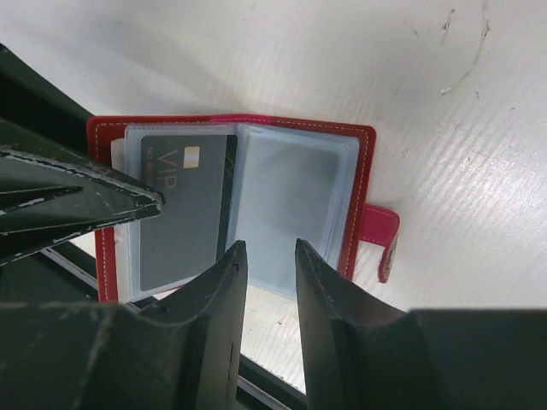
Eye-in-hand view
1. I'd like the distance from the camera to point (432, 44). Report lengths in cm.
Depth: 15.5 cm.
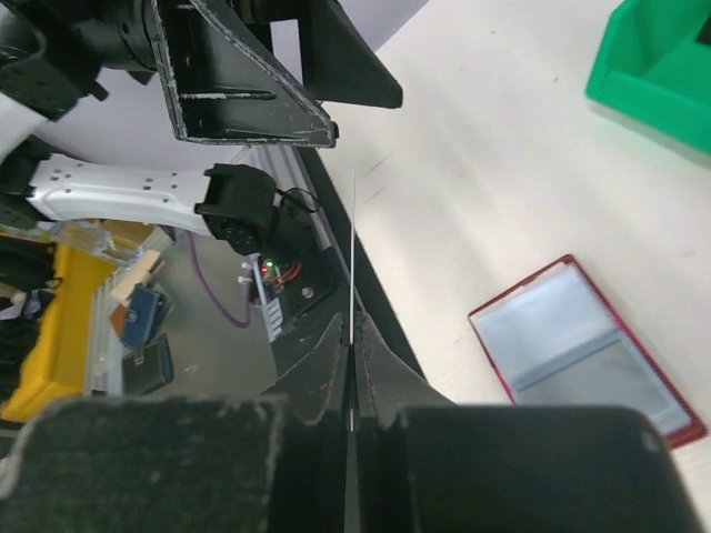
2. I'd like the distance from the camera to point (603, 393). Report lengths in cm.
Depth: 30.6 cm.
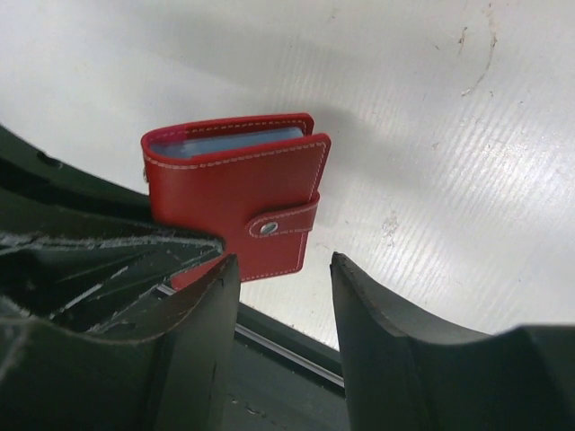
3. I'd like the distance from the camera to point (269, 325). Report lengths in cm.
Depth: 29.9 cm.
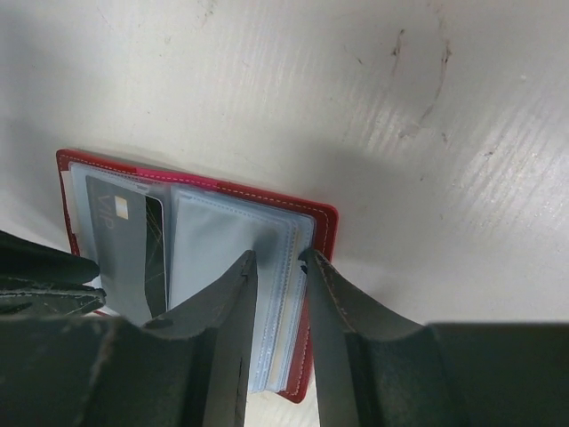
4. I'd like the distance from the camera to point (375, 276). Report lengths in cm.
Depth: 14.8 cm.
